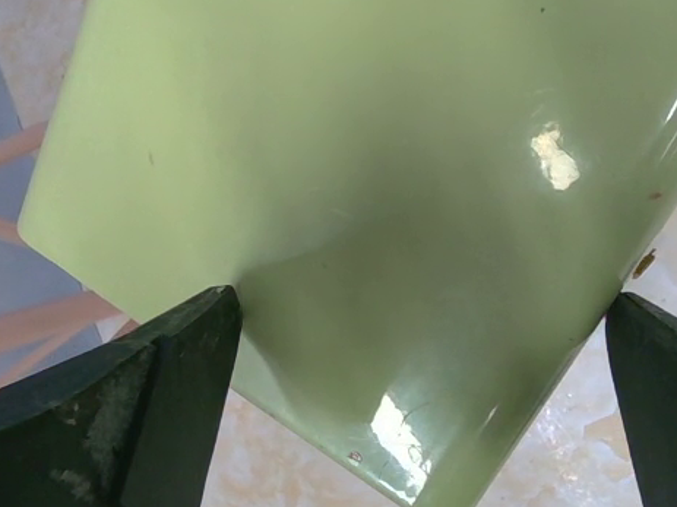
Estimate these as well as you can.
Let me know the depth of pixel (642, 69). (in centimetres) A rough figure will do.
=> ~11 cm.
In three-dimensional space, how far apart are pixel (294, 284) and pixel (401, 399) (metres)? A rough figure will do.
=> ~0.04 m.
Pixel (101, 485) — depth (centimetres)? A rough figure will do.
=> ~9 cm.
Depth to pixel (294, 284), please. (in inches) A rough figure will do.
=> ~6 in.
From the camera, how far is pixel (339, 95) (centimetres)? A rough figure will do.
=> ~14 cm.
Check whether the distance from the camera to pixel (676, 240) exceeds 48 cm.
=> No.
